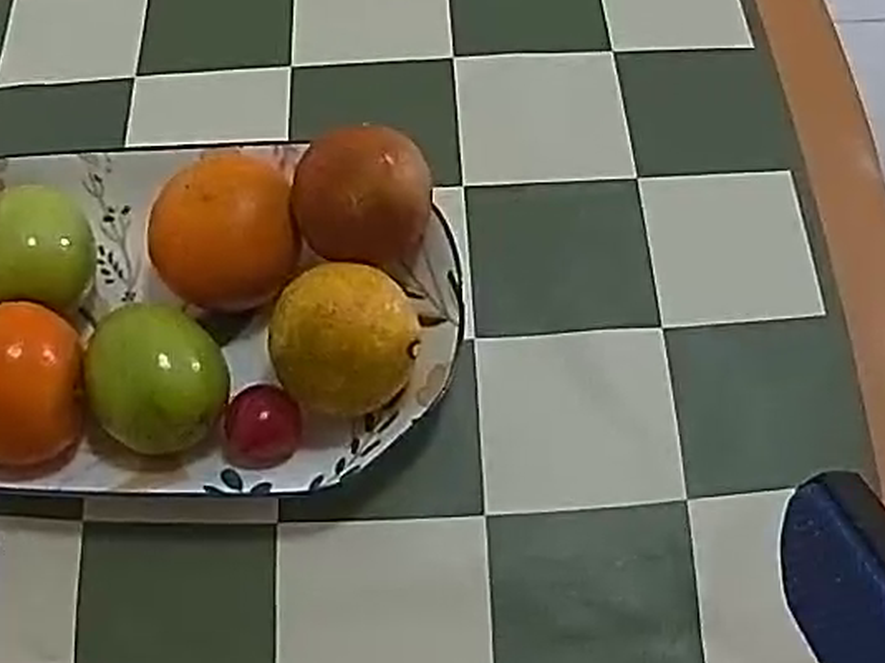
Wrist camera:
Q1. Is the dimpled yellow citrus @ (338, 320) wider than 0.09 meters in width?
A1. no

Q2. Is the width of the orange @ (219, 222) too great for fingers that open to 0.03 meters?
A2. yes

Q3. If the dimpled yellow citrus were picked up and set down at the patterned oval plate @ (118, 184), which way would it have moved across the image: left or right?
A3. left

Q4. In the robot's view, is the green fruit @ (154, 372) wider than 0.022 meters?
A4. yes

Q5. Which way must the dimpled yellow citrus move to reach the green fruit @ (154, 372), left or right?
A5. left

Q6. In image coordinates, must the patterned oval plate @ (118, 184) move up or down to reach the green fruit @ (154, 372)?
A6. down

